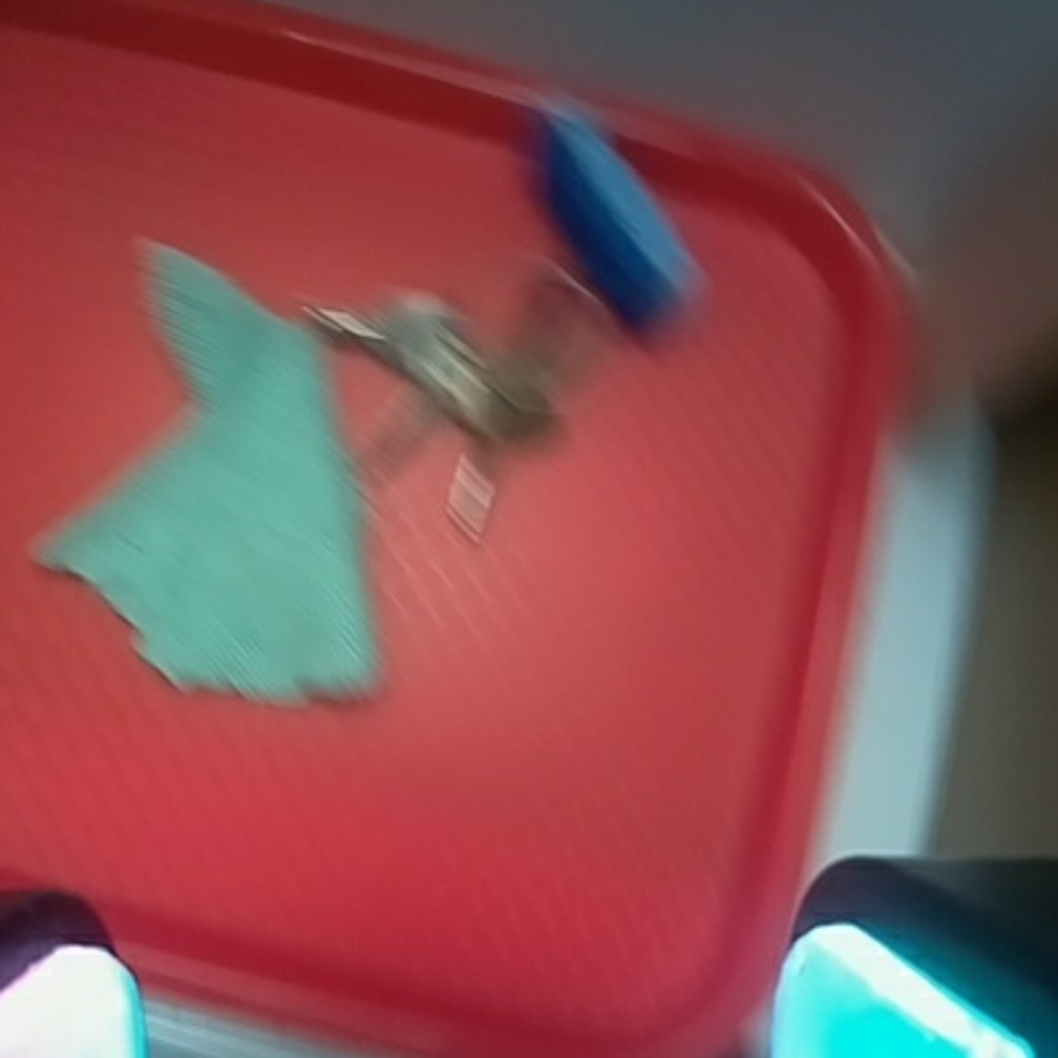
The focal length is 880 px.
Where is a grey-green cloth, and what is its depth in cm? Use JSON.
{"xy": [226, 548], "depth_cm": 28.1}
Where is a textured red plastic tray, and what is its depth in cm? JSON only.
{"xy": [514, 874], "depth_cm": 28.0}
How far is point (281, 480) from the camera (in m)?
0.28
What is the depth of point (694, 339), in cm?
30.2
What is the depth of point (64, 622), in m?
0.28
